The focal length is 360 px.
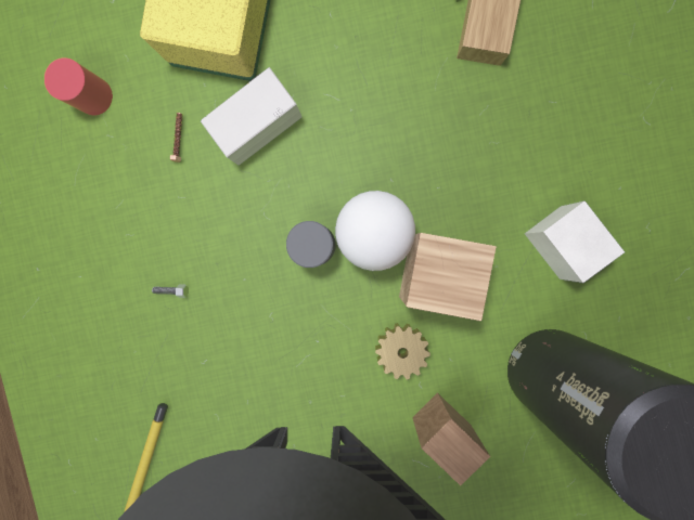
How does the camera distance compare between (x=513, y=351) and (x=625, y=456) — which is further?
(x=513, y=351)

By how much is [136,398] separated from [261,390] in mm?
107

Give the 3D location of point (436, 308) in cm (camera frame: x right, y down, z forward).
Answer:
(5.9, 3.2, 23.4)

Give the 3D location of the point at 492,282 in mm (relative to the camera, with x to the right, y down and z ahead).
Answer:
(115, 18, 281)

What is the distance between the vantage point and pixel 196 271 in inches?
11.49

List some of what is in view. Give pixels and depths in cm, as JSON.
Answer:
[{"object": "box", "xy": [252, 117], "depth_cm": 25.9}, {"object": "bolt", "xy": [172, 290], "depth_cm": 28.6}, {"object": "ball", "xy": [375, 230], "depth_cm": 22.7}, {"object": "gear", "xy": [405, 359], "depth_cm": 27.3}, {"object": "block", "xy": [447, 275], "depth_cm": 23.4}, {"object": "cylinder", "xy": [310, 244], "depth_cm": 25.6}]

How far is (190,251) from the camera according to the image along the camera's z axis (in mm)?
292

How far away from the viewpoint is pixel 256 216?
28.8 cm

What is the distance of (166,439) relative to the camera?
0.30 m

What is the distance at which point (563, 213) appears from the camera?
0.26 metres

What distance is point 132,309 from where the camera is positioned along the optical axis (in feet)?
0.97

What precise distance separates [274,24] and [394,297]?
0.24m

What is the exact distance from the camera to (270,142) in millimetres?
286

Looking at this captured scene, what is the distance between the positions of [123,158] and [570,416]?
36.2 cm

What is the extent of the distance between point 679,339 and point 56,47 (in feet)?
1.80

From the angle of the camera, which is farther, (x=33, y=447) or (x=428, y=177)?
(x=33, y=447)

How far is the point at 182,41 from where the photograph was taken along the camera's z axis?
0.806 ft

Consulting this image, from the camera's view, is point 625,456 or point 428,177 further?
point 428,177
